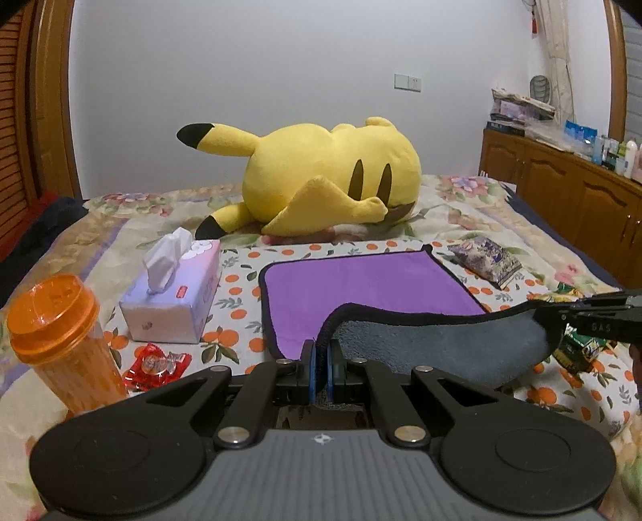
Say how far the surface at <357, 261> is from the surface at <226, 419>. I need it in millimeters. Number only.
436

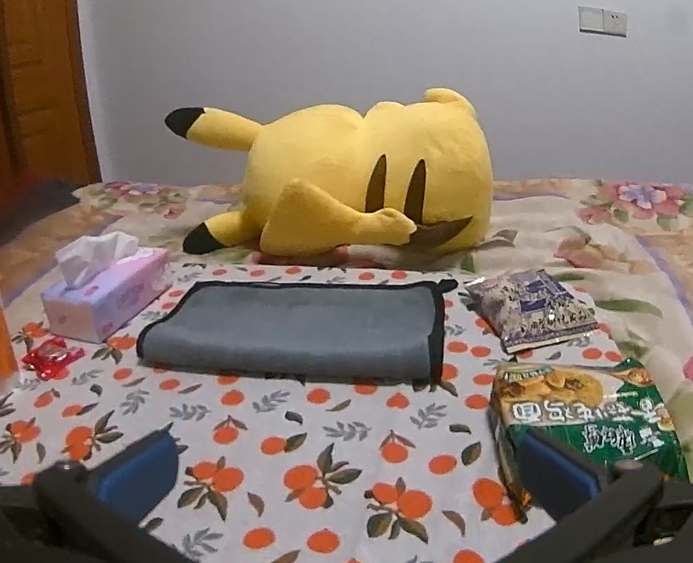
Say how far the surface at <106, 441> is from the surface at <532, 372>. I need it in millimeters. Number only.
366

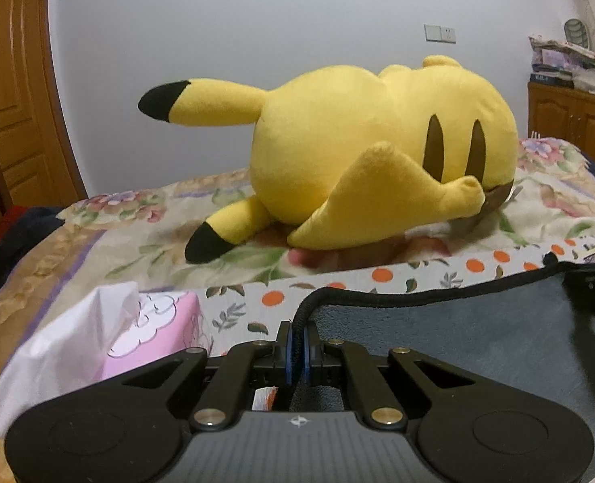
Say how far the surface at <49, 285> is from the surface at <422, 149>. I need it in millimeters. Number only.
560

